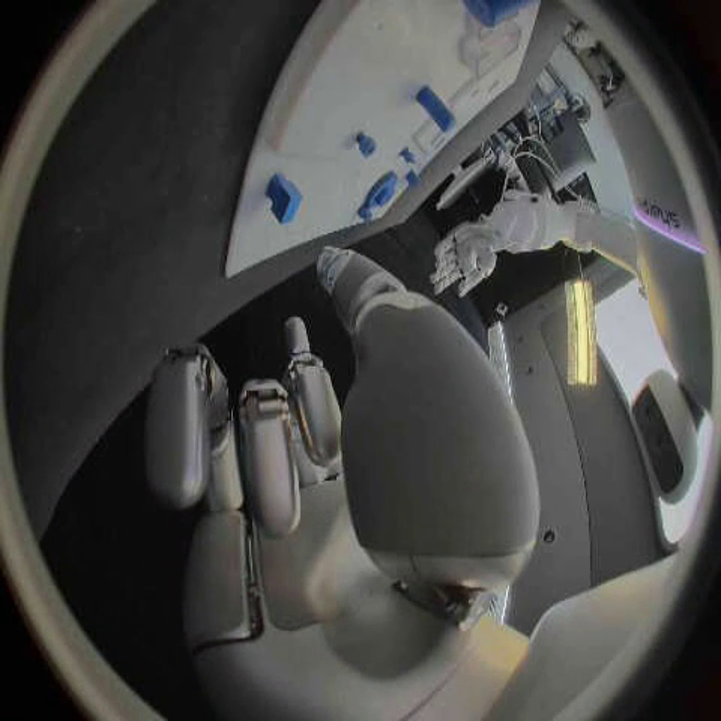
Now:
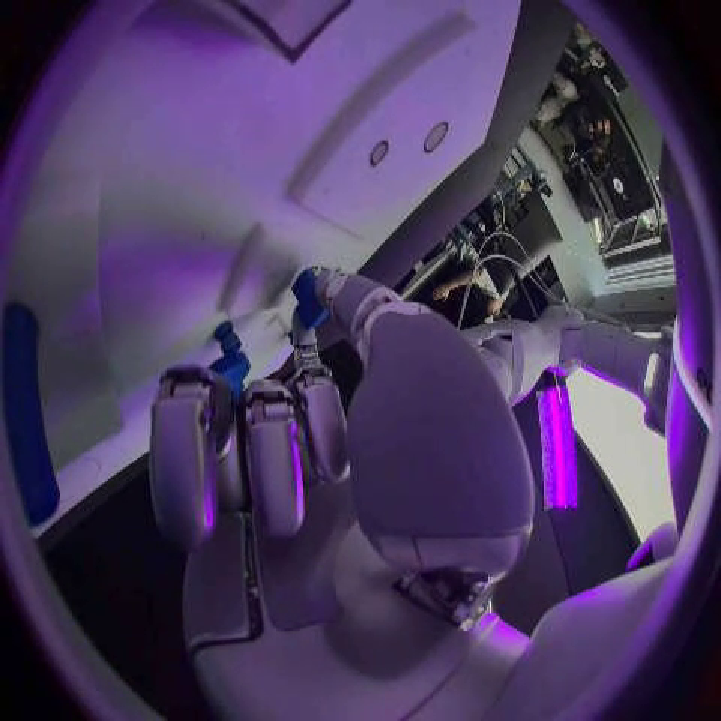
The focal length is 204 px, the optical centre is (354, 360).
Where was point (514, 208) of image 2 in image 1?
[550, 123]
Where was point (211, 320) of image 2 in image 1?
[404, 144]
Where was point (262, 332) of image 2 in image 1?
[401, 168]
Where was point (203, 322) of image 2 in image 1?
[403, 143]
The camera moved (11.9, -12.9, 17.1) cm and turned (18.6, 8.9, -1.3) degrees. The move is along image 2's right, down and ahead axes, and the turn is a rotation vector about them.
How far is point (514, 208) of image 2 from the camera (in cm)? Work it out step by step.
Same point in image 1: (550, 123)
Lens distortion: too large to triangulate
Depth ~ 88.1 cm
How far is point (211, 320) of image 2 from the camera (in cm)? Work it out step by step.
Same point in image 1: (404, 144)
Lens distortion: too large to triangulate
Depth ~ 10.4 cm
